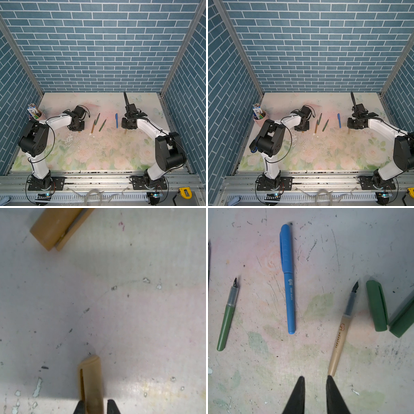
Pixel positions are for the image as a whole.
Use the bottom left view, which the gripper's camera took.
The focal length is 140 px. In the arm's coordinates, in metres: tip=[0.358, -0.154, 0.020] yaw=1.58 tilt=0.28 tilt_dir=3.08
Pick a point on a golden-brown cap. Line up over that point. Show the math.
Golden-brown cap: pixel (91, 377)
Where the gripper would land: (96, 402)
Offset right in the picture ≈ -0.003 m
Offset up in the picture ≈ 0.018 m
Picture right, in the arm's axes = (cos(yaw), sin(yaw)) = (cos(1.58), sin(1.58)) = (-0.009, 1.000)
Picture up, in the arm's axes = (-sin(yaw), cos(yaw)) = (-1.000, -0.009)
Move = offset right × picture right + offset up × picture up = -0.003 × (-0.009, 1.000) + 0.018 × (-1.000, -0.009) = (-0.018, -0.003) m
New position = tip + move = (0.358, -0.154) + (-0.018, -0.003) = (0.340, -0.157) m
Length of the move = √((-0.018)² + (-0.003)²) = 0.018 m
Lined up before the move (within 0.02 m)? 0.018 < 0.02, so yes
